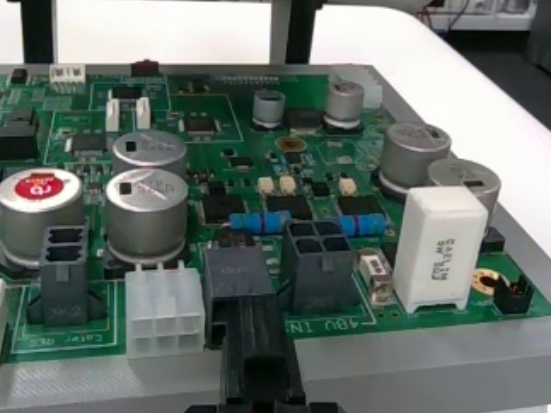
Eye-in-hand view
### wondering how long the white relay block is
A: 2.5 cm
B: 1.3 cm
A

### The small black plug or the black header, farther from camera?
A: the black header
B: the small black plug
A

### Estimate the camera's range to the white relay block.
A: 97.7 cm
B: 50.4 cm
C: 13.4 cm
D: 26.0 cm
C

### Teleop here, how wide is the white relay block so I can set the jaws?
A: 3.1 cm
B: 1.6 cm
B

